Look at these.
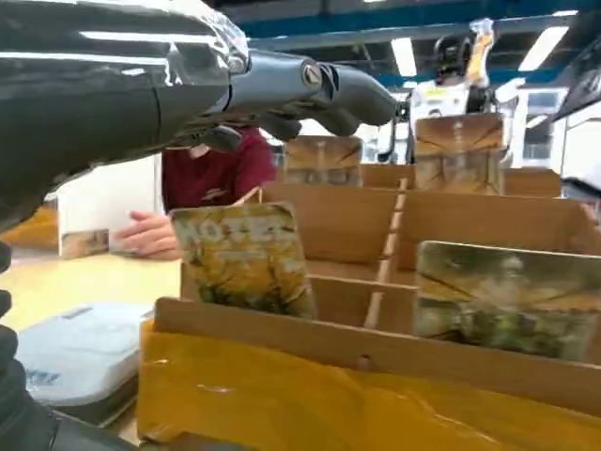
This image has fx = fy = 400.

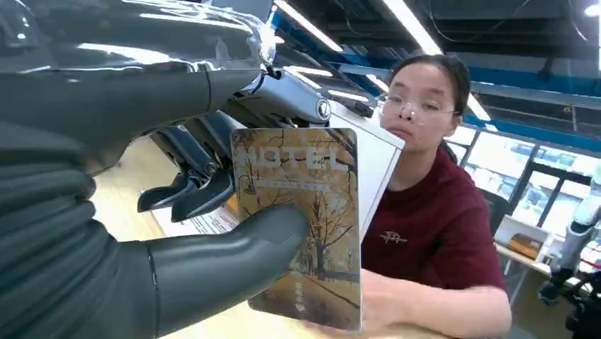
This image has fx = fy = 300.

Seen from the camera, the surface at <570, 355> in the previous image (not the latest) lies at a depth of 15 cm.
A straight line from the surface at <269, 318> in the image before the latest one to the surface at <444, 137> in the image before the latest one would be 20 cm long.
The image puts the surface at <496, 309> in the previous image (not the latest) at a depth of 15 cm.
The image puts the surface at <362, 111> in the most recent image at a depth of 44 cm.
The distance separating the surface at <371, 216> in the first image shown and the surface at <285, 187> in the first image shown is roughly 7 cm.
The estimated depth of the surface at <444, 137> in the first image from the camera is 30 cm.
